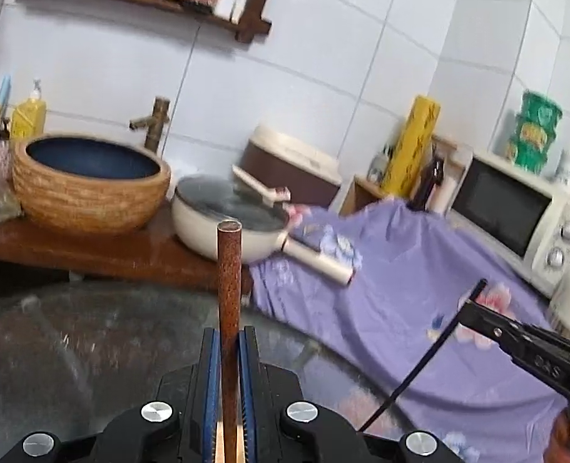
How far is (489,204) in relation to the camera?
1.000 meters

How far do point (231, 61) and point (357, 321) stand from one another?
81.6cm

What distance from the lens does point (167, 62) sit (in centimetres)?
100.2

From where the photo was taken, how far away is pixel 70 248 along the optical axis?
691 mm

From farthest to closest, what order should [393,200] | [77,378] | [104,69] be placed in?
1. [393,200]
2. [104,69]
3. [77,378]

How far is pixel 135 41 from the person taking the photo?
0.937m

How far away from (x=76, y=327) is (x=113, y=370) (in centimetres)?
10.4

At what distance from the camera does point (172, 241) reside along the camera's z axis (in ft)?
2.905

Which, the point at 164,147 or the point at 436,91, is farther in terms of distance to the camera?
the point at 436,91

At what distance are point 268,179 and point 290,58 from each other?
1.395 ft

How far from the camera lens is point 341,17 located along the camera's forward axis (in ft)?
3.697

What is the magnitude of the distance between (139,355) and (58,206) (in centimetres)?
36.0

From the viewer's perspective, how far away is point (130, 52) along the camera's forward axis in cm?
94.6

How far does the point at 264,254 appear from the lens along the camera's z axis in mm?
886

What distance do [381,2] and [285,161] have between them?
71.5 centimetres

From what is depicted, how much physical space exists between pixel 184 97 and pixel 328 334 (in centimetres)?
77.8

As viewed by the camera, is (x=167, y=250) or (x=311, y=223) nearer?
(x=167, y=250)

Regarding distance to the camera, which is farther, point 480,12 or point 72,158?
point 480,12

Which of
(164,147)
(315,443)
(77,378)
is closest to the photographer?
(315,443)

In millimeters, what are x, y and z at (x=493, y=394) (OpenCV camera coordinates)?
(463, 341, 686)

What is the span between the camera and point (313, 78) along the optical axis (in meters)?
1.192

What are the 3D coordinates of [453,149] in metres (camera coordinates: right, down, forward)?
(0.574, -0.273, 1.185)

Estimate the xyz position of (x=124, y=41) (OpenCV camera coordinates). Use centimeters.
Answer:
(-43.8, -54.6, 92.4)
